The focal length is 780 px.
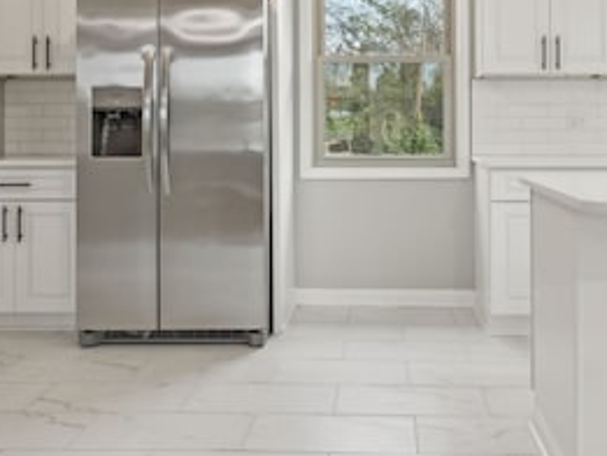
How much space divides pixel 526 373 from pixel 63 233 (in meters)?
2.41

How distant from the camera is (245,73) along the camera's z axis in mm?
3824

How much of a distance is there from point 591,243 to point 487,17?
244 centimetres

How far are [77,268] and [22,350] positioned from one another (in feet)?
1.50

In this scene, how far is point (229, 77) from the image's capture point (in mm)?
3831

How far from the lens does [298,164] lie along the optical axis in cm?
467

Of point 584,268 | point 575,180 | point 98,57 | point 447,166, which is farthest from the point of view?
point 447,166

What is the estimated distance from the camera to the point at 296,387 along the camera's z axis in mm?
3371

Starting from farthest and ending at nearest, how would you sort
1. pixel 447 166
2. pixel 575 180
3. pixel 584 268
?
pixel 447 166 > pixel 575 180 > pixel 584 268

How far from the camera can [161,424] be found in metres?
3.01

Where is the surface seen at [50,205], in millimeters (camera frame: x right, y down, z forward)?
(-1289, -132, 4194)

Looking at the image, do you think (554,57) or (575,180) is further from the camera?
(554,57)

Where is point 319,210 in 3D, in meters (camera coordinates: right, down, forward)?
(0.11, -0.12, 4.71)

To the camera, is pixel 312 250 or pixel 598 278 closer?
pixel 598 278

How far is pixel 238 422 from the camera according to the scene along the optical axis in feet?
9.86

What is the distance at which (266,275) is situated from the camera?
4.04 metres

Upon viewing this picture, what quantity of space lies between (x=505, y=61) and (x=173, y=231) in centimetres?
201

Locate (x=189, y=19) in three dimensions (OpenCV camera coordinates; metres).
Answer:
(-0.55, -1.03, 3.81)

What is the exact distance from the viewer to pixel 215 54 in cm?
382

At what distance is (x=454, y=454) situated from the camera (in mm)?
2648

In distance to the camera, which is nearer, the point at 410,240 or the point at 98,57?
the point at 98,57

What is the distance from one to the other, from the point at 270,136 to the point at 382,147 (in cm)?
93

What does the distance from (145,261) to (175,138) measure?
62 cm
